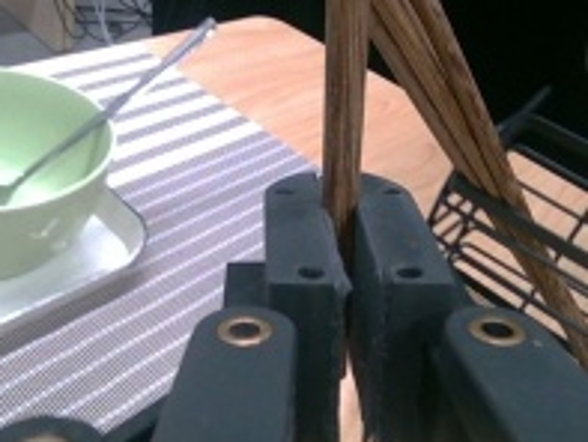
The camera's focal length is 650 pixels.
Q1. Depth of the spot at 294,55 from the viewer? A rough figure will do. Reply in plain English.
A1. 60cm.

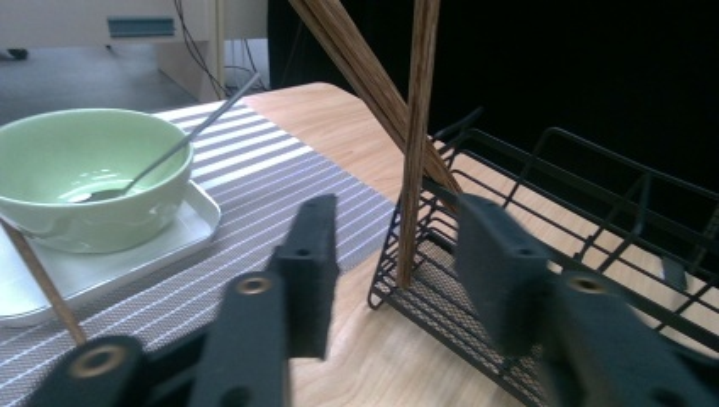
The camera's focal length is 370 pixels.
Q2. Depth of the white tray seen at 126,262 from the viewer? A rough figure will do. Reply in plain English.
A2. 26cm.

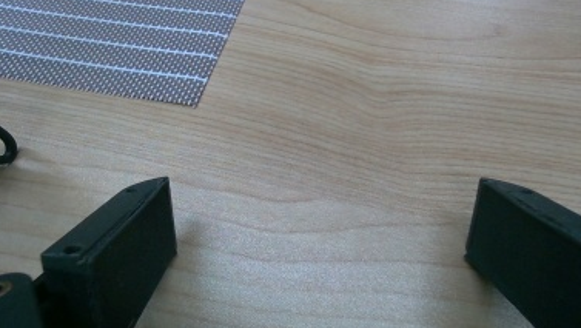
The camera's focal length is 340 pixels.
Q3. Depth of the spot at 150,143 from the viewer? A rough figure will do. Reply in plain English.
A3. 12cm.

